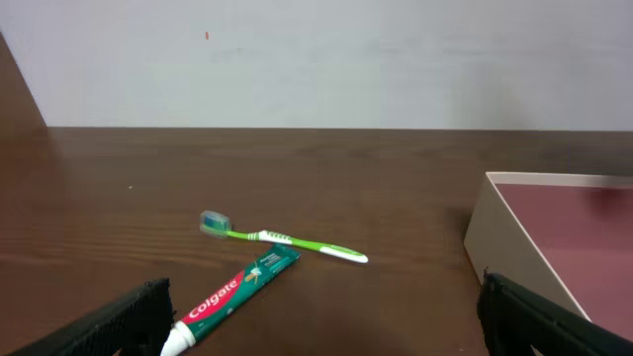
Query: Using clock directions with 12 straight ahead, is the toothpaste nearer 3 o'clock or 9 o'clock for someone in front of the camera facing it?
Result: 3 o'clock
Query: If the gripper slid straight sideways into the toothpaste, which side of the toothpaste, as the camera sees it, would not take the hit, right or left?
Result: left
